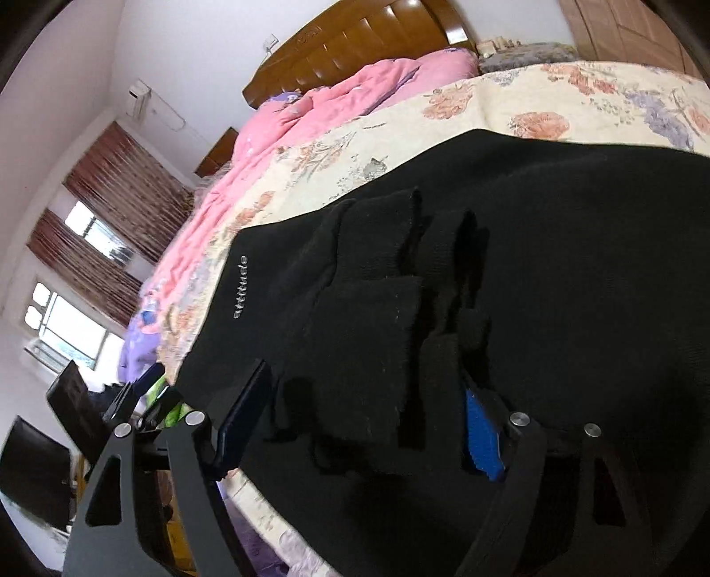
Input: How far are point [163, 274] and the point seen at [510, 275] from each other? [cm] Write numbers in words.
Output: one hundred fourteen centimetres
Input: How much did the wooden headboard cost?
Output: I can't tell its price from a photo.
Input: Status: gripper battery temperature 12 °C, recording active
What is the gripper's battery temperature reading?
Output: 12 °C
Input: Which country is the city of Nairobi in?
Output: Nairobi is in Kenya.
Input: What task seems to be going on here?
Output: A gripper seems to be handling or folding black clothing on a bed.
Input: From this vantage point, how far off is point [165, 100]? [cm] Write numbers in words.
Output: two hundred five centimetres
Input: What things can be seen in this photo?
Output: Black clothing, bed, floral sheet, pink blanket, curtains, windows, gripper
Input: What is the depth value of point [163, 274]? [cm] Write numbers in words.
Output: eighty-nine centimetres
